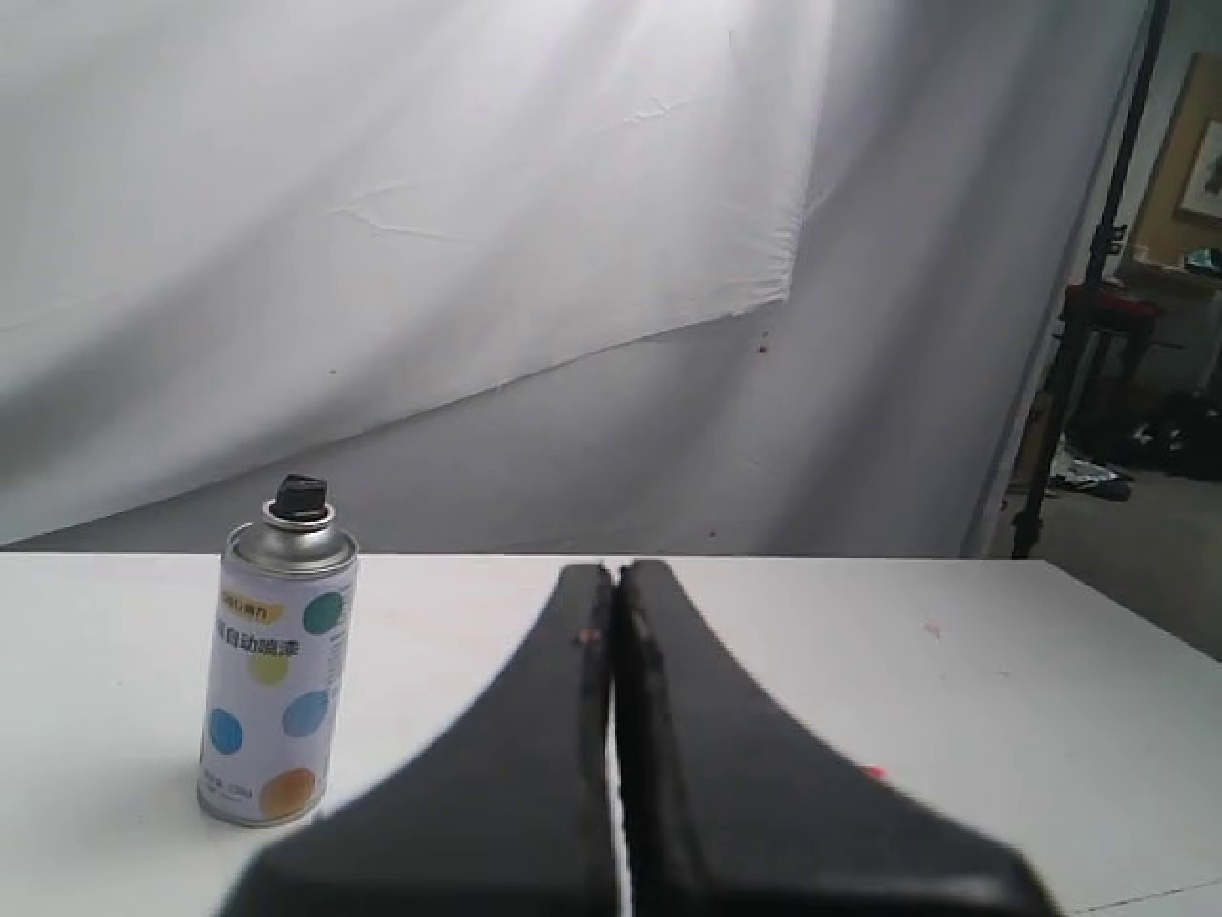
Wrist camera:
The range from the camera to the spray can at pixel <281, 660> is 42 cm.
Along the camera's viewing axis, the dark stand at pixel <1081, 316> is 130 cm out.
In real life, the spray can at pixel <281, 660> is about 16 cm long.
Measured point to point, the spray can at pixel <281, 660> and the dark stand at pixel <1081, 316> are 121 cm apart.
